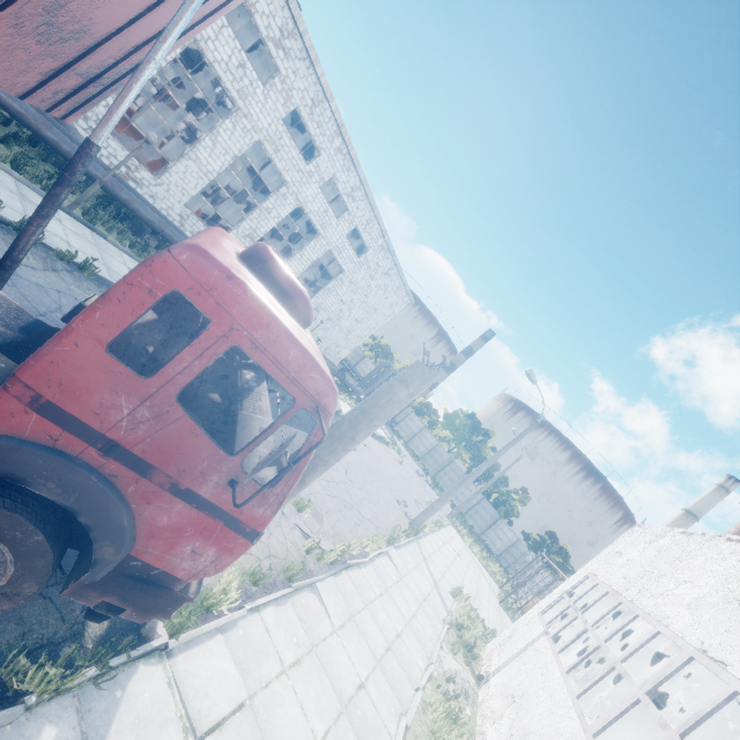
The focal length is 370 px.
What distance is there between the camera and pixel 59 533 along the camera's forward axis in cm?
310

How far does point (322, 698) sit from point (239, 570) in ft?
8.20

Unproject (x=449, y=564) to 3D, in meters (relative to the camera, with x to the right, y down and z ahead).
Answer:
(4.43, 10.89, 20.69)

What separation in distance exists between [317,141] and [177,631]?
74.5ft

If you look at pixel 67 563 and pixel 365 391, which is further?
pixel 365 391

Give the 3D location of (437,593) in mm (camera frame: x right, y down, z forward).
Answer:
(2759, 9127, 15094)

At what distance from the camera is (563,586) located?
1441cm

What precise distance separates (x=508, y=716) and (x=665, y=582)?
5.07 metres

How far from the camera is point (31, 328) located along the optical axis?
12.8 feet

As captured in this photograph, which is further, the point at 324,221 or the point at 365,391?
the point at 365,391

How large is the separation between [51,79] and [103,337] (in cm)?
273

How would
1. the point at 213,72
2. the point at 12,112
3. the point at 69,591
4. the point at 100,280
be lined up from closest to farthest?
1. the point at 69,591
2. the point at 100,280
3. the point at 12,112
4. the point at 213,72

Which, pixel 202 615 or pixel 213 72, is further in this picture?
pixel 213 72

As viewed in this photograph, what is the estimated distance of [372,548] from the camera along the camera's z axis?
39.5ft

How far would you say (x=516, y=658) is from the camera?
11.7 metres

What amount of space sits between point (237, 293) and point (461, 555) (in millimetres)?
28352

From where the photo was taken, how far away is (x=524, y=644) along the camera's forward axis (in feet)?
39.9

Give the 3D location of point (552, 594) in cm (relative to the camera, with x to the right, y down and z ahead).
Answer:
(717, 885, 1456)

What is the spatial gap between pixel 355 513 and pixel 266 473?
35.7 feet

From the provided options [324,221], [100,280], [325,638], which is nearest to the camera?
[325,638]

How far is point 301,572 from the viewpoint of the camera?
24.1 ft

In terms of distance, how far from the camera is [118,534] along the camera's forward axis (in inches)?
116

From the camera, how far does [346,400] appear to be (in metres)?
31.9
